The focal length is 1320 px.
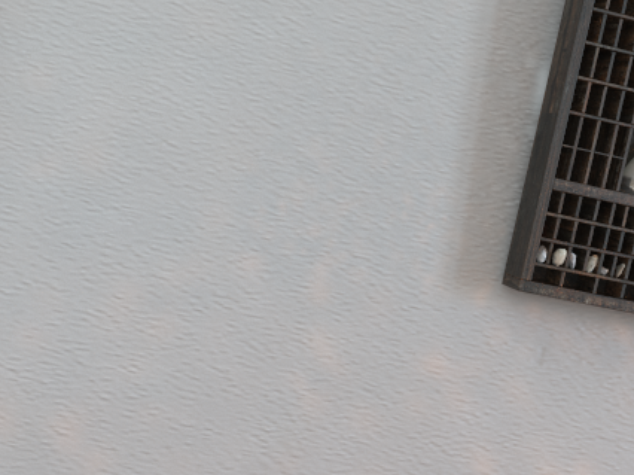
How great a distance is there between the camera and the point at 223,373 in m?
1.59

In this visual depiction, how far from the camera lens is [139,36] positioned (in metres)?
1.54

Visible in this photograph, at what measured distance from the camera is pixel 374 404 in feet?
5.37

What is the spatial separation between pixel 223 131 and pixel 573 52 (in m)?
0.43

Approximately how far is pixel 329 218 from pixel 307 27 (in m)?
0.23

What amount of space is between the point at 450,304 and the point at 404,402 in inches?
5.3

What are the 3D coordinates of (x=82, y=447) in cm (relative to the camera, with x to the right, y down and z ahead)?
(-28, 25, 156)

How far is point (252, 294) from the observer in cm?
159

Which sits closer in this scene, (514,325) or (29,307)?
(29,307)

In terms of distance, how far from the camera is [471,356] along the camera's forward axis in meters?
1.66

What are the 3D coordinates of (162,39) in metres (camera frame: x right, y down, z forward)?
(-0.18, -0.23, 1.55)

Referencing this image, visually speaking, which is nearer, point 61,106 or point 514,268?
point 61,106

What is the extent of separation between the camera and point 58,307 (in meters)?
1.54

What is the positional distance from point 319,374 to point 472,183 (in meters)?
0.30

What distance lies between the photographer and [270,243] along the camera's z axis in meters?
1.59

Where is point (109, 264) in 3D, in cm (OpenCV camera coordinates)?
(-24, 3, 155)

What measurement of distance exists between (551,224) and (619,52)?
224 millimetres

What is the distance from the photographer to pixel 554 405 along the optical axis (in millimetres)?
1690

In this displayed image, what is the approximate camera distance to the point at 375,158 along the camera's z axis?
5.30 feet

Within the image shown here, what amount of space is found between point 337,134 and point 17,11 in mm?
403
